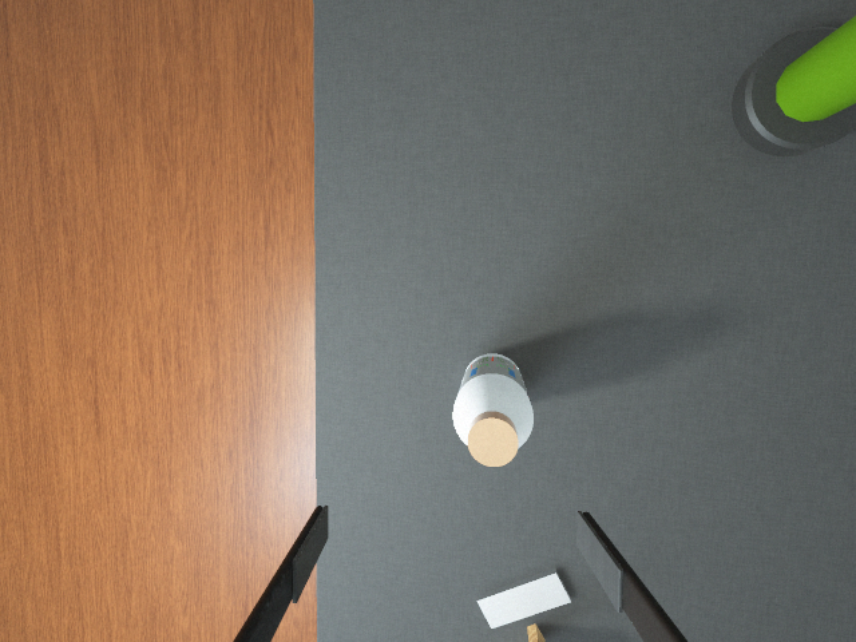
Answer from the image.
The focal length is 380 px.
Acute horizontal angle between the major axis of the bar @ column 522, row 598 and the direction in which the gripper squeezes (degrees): 29
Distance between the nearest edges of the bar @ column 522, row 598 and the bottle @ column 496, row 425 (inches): 6.6
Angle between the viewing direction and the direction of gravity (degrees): 11
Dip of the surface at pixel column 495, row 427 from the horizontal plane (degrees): 1
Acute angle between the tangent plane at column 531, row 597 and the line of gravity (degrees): 90
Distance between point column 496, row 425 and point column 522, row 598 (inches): 10.5
